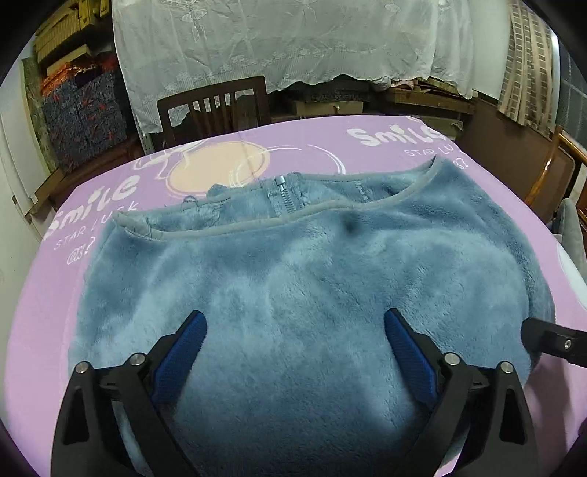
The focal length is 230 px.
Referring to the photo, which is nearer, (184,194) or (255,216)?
(255,216)

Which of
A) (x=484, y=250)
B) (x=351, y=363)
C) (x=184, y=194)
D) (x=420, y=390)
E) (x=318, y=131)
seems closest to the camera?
(x=420, y=390)

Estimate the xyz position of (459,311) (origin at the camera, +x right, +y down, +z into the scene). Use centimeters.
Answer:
(9.9, 3.7, 10.5)

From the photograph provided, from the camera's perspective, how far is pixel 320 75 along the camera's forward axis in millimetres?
759

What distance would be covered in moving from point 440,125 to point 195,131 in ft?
4.28

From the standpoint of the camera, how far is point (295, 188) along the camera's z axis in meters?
0.17

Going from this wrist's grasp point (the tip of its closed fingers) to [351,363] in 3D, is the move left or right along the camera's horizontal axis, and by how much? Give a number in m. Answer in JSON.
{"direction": "right", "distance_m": 0.028}

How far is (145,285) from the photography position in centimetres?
12.5

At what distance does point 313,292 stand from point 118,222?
0.15 meters

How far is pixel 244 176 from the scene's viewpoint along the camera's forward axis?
276 millimetres

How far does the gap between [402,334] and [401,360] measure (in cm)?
1.4

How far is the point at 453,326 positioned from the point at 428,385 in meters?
0.06

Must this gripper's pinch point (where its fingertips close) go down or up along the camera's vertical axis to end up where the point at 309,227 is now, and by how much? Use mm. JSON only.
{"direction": "up", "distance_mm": 49}

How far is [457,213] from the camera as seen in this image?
0.16 m

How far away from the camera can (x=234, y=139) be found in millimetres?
363

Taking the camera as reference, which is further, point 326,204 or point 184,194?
point 184,194

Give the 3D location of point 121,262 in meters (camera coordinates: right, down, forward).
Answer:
(-0.119, 0.009, 0.123)

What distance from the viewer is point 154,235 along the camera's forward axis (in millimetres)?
142

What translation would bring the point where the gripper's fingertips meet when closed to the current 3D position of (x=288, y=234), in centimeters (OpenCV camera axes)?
(-0.4, -4.5, 1.6)

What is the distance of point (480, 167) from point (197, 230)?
0.50 m

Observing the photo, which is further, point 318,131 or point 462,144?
point 462,144

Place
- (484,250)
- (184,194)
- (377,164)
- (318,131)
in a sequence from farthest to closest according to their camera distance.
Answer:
(318,131), (377,164), (184,194), (484,250)

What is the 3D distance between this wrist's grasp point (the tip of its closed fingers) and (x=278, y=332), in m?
0.02

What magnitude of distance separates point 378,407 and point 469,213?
17.4 centimetres

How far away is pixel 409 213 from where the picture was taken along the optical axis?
16.2cm

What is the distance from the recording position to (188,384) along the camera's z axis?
8.5 centimetres

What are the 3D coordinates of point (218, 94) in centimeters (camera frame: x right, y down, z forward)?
(-24.0, -49.3, 56.2)
